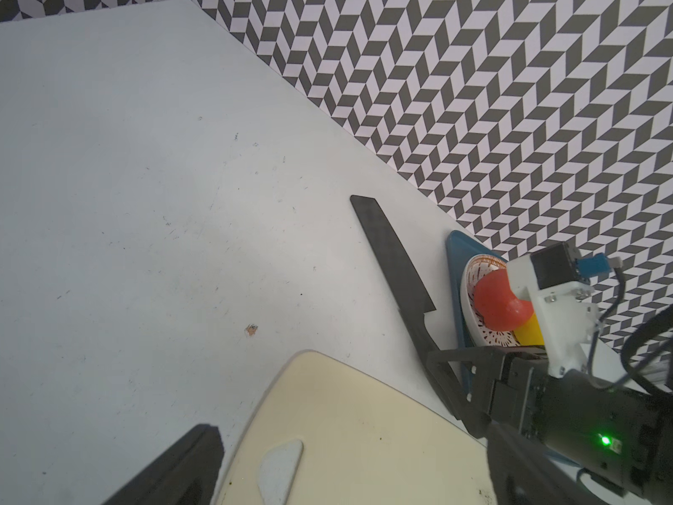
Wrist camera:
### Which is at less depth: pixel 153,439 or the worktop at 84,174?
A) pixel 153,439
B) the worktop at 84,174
A

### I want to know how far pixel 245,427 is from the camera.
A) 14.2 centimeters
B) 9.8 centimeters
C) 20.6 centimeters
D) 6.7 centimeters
C

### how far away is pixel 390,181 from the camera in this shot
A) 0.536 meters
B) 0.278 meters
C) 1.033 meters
A

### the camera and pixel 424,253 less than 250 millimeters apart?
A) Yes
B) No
B

